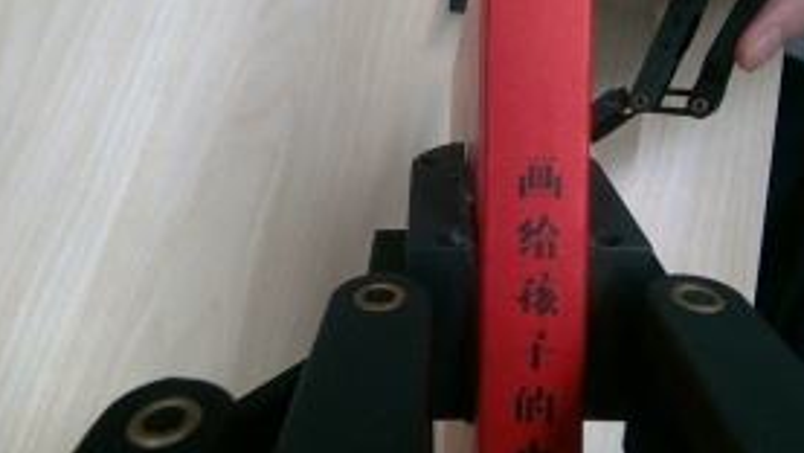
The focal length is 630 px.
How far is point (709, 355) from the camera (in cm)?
6.2
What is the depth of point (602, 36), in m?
0.310
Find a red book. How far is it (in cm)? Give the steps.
Pixel: (532, 1)
Endpoints: (478, 196), (588, 198)
Size in the image = √((588 − 478)² + (198 − 196)²) = 110 px
Physical size ≈ 1.3 cm
Distance from the camera = focal length × physical size ÷ size in the image = 630 × 1.3 ÷ 110 = 7.4 cm
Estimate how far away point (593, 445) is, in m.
0.269
